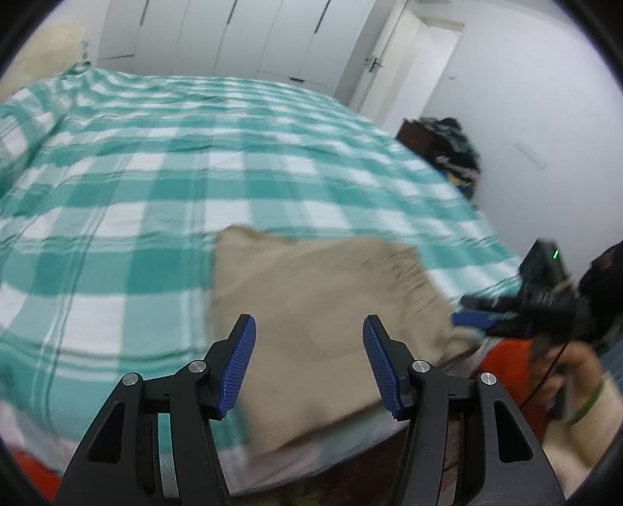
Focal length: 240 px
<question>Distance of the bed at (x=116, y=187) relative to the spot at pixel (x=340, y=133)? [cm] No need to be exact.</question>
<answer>75</answer>
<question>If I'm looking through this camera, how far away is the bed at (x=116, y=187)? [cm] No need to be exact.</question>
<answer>31</answer>
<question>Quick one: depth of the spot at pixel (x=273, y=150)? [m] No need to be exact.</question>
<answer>0.53</answer>
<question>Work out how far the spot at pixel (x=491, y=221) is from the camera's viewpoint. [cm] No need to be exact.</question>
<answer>150</answer>
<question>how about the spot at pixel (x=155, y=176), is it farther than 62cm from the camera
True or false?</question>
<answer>false</answer>
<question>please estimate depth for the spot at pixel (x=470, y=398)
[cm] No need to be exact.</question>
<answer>6</answer>
